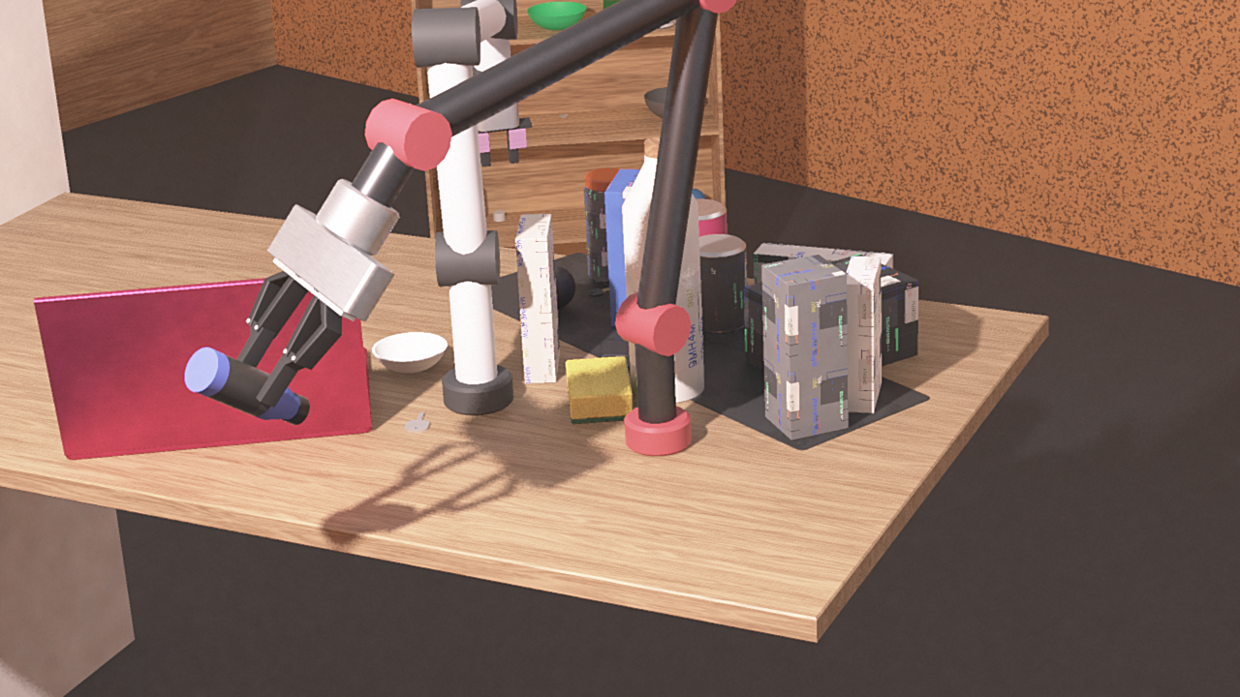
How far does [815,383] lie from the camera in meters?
2.69

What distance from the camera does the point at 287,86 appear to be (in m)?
6.90

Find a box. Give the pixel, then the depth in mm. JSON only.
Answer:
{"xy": [538, 298], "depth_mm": 2842}

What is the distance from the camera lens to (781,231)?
18.372ft

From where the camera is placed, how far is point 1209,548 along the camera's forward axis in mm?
4075

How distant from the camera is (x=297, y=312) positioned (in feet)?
8.73

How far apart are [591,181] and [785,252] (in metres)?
0.28

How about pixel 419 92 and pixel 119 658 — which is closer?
pixel 119 658

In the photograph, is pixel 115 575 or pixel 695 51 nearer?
pixel 695 51

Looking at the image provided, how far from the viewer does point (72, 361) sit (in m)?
2.66

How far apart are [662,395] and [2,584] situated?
1.41 meters

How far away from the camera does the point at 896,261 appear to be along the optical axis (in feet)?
17.67

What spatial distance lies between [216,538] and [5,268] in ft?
3.46

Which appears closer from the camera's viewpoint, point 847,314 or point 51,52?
point 847,314

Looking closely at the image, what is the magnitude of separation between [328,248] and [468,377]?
546 millimetres

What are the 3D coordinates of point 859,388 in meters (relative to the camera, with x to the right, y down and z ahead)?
(0.278, 0.047, 2.749)

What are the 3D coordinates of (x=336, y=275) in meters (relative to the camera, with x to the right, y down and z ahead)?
(-0.270, -0.070, 2.265)

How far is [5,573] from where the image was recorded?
3.62 metres
